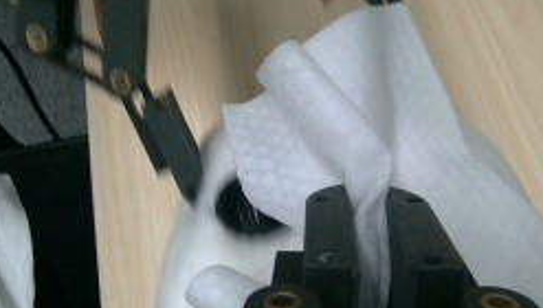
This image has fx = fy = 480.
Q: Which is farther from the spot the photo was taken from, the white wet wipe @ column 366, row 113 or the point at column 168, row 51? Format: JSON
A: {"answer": "point at column 168, row 51"}
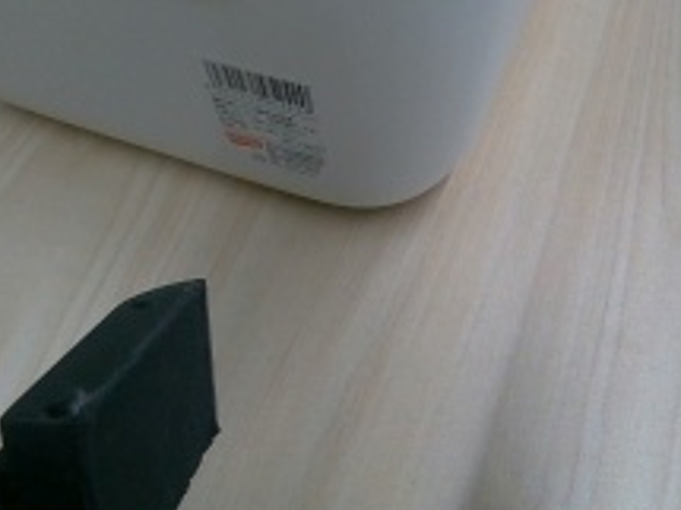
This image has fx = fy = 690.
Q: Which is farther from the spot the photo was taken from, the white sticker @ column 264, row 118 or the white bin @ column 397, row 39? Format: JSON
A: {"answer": "white sticker"}
